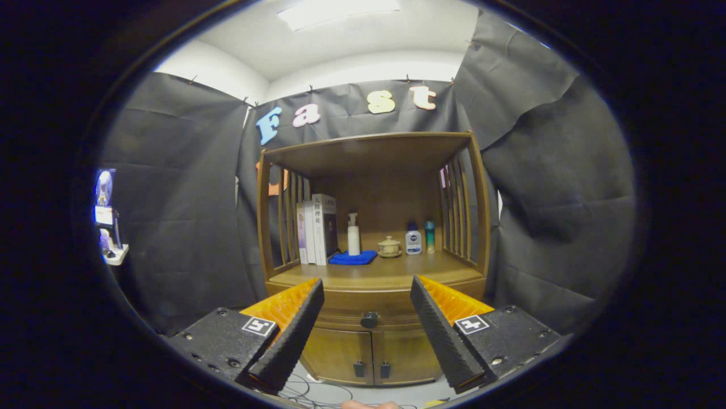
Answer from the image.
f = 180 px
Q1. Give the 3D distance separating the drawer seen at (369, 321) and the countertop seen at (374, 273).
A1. approximately 16.9 centimetres

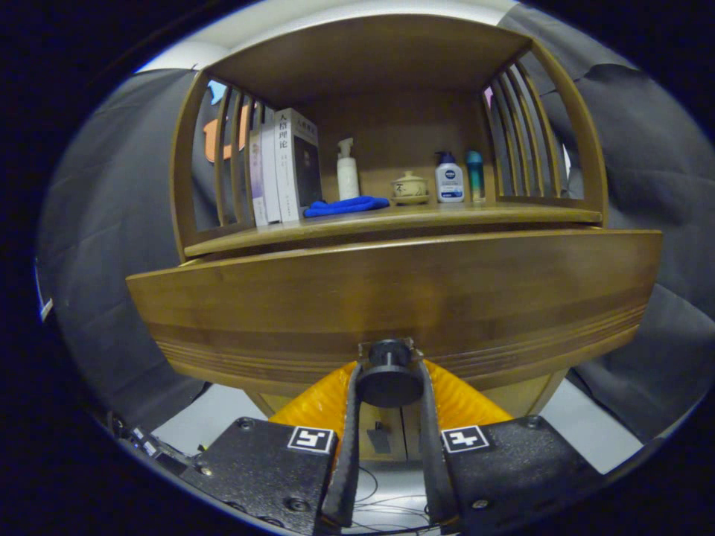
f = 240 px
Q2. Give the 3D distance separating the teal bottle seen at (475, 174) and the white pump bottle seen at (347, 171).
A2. approximately 28.4 centimetres

